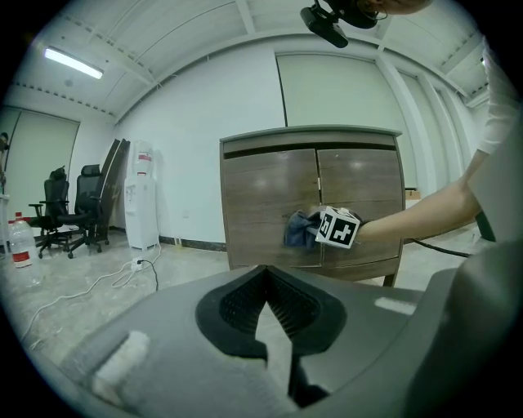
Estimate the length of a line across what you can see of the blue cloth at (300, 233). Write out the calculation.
Physical size: about 11.7 cm
Edges: (298, 247), (305, 214)
Size in the image = sqrt((305 - 298)^2 + (247 - 214)^2) = 34 px
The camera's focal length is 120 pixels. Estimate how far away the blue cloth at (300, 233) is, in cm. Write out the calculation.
Distance = focal length * physical size / size in the image = 120 * 11.7 / 34 = 41.3 cm
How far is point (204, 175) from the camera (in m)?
1.126
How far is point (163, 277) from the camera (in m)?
0.630
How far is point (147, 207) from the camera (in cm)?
113.8
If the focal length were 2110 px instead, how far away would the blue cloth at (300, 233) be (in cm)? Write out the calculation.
Distance = focal length * physical size / size in the image = 2110 * 11.7 / 34 = 726.1 cm
